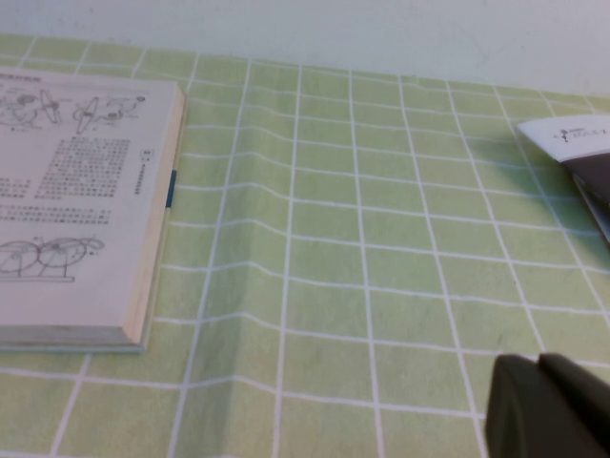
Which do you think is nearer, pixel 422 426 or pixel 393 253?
pixel 422 426

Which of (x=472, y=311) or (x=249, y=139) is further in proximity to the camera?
(x=249, y=139)

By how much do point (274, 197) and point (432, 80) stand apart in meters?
0.264

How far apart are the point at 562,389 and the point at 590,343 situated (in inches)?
10.38

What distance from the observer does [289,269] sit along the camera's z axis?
33.9 cm

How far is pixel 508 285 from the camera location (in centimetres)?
35.9

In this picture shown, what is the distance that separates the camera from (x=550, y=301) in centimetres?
35.3

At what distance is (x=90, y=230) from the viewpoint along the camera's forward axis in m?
0.323

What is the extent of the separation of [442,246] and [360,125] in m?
0.154

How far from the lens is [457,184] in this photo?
440mm

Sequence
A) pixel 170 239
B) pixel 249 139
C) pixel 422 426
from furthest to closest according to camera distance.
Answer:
pixel 249 139 > pixel 170 239 > pixel 422 426

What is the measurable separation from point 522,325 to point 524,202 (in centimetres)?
13.1

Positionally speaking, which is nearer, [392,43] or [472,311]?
[472,311]

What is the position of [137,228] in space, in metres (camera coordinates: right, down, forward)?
(-0.095, -0.008, 0.332)

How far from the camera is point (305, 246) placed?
35.8 cm

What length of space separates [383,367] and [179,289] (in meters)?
0.117

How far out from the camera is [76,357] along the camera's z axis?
27.5 cm

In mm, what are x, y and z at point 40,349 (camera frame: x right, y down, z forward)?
(-123, 51, 274)

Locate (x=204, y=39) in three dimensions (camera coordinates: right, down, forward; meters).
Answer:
(-0.092, -0.189, 0.543)

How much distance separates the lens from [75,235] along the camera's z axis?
319mm

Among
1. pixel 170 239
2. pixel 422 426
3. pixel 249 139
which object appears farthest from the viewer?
pixel 249 139

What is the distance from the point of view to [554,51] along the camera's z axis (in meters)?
0.567

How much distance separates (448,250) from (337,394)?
0.143 m
